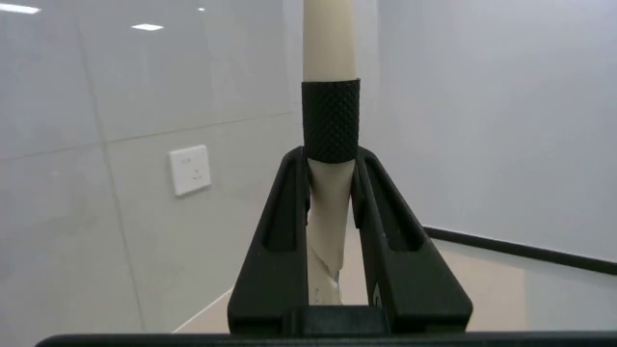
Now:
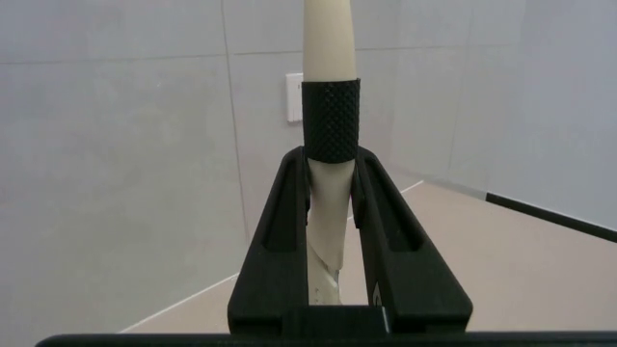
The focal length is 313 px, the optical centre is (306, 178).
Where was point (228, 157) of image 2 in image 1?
[114, 239]
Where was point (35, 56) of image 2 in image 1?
out of view
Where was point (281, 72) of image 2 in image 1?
[164, 151]
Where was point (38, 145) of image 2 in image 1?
out of view
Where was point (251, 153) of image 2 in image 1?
[138, 231]
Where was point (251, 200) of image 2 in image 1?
[143, 277]
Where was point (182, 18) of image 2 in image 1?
[50, 116]
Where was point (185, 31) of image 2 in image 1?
[55, 127]
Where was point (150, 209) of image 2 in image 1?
[20, 312]
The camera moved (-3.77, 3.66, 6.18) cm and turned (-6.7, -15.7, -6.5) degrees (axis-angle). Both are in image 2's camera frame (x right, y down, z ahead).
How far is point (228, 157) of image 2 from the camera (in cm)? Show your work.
In image 1: (114, 239)
Lens distortion: small
Without the rotation = (114, 239) rotated by (6.7, 15.7, 6.5) degrees = (216, 182)
Shift in y = 182 - 157 = 25 px
Pixels from centre = 182 - 178 = 4 px
Depth = (focal length * move down - pixels from centre * move ahead) / shift = (313 * 3.66 - 4 * 6.18) / 25 = (1145.58 - 24.72) / 25 = 1120.86 / 25 = 44.8 cm
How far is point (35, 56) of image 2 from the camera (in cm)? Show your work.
In image 1: out of view, so can't triangulate
Estimated depth ~ 29.0 cm
